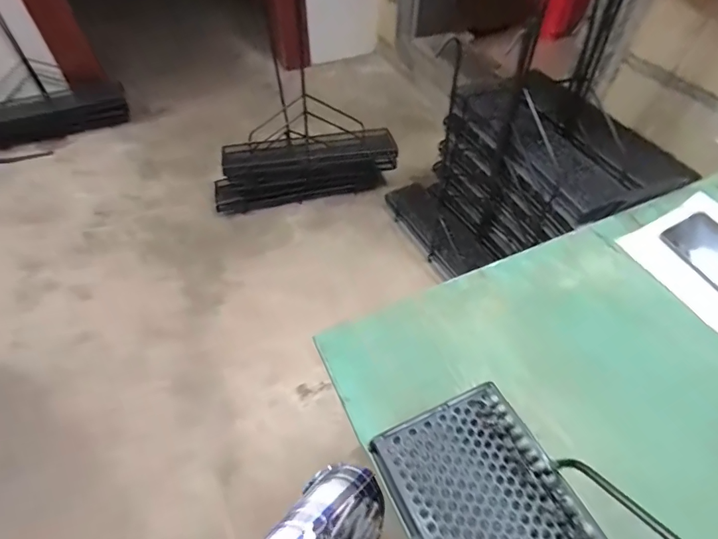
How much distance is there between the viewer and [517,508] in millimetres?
376

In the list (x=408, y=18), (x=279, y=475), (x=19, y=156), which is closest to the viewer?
(x=279, y=475)

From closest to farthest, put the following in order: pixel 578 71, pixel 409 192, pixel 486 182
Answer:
pixel 578 71, pixel 486 182, pixel 409 192

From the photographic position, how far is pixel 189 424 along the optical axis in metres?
1.132

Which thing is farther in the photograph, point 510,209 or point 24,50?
point 24,50

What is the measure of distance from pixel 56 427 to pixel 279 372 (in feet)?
2.013

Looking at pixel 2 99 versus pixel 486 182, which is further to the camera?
pixel 2 99

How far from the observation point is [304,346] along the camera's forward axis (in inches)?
47.77

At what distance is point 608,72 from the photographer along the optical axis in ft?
4.041

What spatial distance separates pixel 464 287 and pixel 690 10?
0.989 metres

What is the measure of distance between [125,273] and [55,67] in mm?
1204

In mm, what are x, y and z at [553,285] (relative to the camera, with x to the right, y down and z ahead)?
(273, 22, 590)

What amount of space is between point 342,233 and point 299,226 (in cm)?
15.5

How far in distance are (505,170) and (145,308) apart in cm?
122.8

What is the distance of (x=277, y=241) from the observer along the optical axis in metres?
1.470

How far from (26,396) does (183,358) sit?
43.3 centimetres

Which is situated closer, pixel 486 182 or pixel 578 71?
pixel 578 71

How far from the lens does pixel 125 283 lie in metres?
1.443

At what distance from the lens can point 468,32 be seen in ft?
7.193

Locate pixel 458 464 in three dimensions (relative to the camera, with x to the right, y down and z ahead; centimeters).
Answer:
(9.4, 18.4, 39.6)

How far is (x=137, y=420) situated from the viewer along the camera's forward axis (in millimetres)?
1147

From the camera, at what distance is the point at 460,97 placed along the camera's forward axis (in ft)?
4.362

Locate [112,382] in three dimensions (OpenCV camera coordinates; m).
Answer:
(-0.720, 0.329, 1.228)
